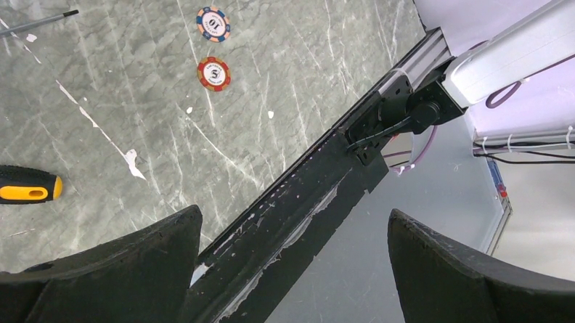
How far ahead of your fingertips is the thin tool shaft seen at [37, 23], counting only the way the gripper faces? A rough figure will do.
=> Approx. 19 centimetres
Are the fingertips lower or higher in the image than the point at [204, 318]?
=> Higher
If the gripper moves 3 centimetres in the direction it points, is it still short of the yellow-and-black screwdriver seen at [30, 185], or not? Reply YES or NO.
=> YES
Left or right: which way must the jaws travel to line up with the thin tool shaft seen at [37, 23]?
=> Left
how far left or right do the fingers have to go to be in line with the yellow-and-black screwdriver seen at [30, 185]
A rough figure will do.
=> 21 centimetres to the left
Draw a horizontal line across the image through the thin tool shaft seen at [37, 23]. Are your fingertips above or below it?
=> Below
